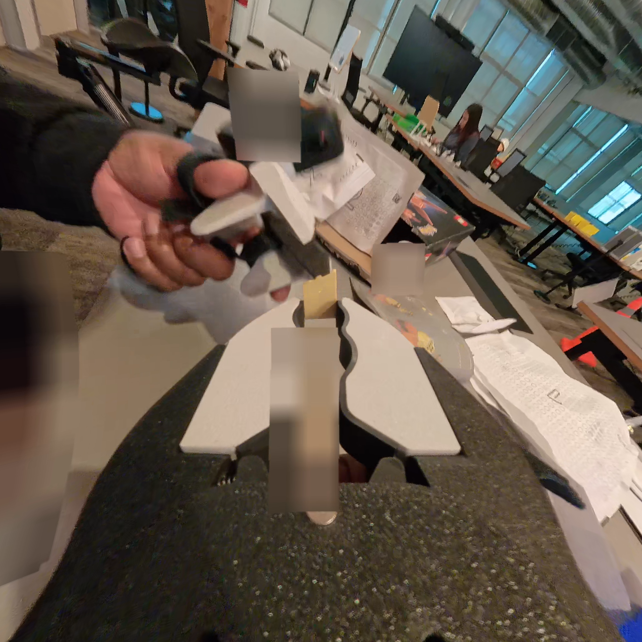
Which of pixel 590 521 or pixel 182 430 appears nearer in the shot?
pixel 182 430

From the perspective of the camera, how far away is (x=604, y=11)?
12.700ft

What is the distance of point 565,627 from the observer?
0.038m

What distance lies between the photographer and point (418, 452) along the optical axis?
63mm

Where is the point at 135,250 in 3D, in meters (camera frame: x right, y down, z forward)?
(-0.130, -0.049, 0.189)

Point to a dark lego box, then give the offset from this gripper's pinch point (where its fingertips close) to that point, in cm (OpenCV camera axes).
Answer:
(434, 222), offset (20.4, -16.7, 33.9)

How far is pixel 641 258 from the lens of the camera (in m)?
3.087

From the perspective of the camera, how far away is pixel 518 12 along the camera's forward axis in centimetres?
475.4

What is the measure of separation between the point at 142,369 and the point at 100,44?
167.17 inches

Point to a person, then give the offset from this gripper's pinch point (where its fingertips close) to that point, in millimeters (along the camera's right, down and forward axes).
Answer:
[465, 132], offset (1825, -2373, 3256)

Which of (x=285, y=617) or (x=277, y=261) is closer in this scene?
(x=285, y=617)

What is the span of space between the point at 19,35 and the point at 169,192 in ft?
11.159

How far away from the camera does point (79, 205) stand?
202 mm

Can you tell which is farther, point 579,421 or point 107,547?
point 579,421

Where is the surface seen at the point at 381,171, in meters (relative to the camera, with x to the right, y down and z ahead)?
(0.087, -0.217, 0.390)

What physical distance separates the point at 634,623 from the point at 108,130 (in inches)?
21.96

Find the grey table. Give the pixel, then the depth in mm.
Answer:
[139,364], 199 mm

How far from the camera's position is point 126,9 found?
2.702 m

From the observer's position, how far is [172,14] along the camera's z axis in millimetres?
3072

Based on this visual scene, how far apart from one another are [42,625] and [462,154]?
13.913 ft
